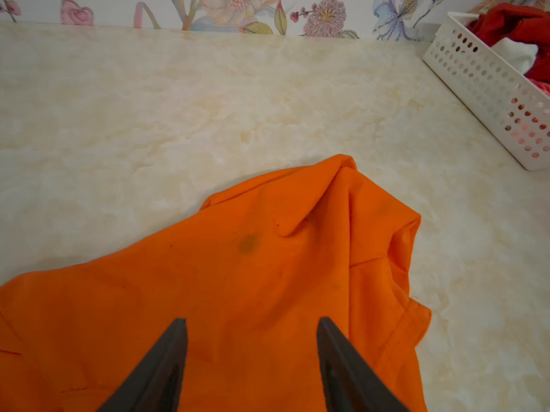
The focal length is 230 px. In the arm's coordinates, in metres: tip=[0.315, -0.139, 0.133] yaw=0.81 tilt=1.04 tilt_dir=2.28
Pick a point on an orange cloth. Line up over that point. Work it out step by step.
Orange cloth: at (292, 249)
Where the gripper would land: (232, 342)
Error right in the picture: about 0.050 m
Error up in the picture: about 0.068 m
Picture right, in the arm's axes = (cos(yaw), sin(yaw)) = (cos(0.81), sin(0.81)) = (0.689, 0.724)
Picture up, in the arm's axes = (-sin(yaw), cos(yaw)) = (-0.724, 0.689)
Move = error right * picture right + error up * picture up = 0.050 * (0.689, 0.724) + 0.068 * (-0.724, 0.689) = (-0.015, 0.083) m
Target = tip + move = (0.315, -0.139) + (-0.015, 0.083) = (0.300, -0.056) m
Distance to move = sqrt((-0.015)^2 + 0.083^2) = 0.084 m
Lined up before the move (within 0.02 m)? 0.084 >= 0.02, so no
